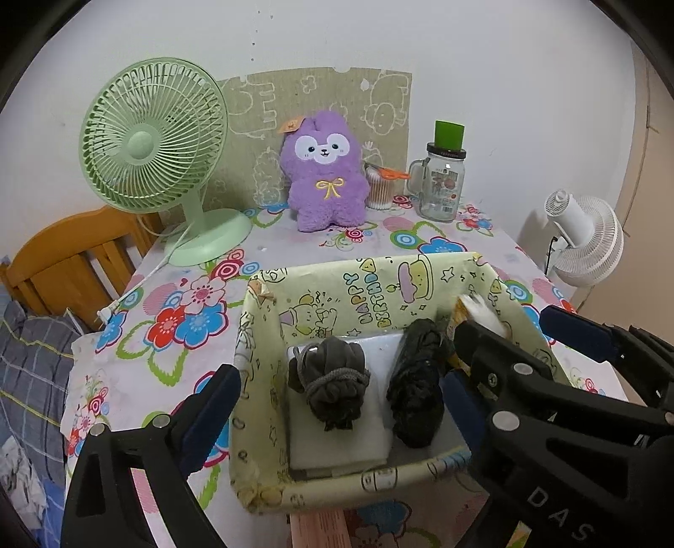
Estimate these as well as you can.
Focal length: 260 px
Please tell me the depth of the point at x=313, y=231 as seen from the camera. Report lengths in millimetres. 424 mm.
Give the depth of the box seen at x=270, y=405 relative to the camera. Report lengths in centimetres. 14.9 cm.
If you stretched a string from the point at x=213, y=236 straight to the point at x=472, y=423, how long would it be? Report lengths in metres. 0.430 m.
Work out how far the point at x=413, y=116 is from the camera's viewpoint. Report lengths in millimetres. 427 mm.
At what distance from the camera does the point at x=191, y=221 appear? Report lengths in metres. 0.375 m.
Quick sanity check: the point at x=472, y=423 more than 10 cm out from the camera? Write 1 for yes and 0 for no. 0
